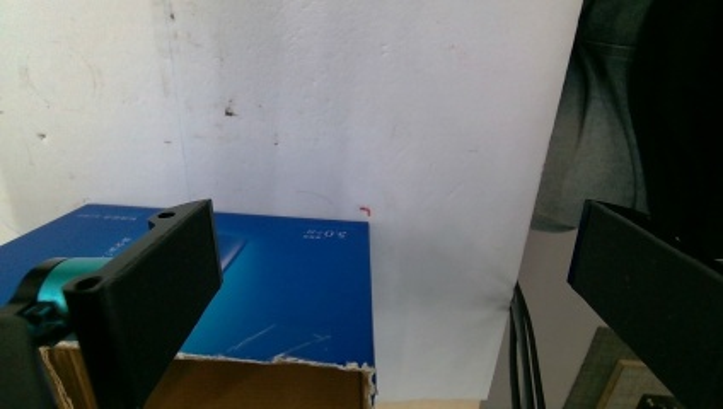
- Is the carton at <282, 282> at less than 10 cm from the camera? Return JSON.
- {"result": false}
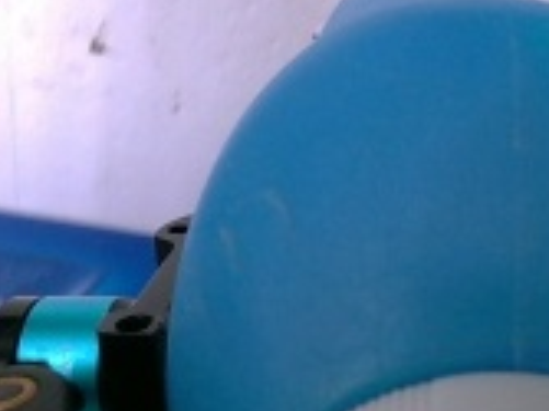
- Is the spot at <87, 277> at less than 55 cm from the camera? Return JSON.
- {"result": true}
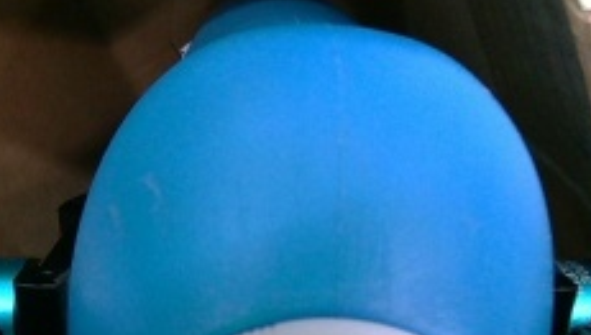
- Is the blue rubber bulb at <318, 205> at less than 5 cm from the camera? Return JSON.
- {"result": false}
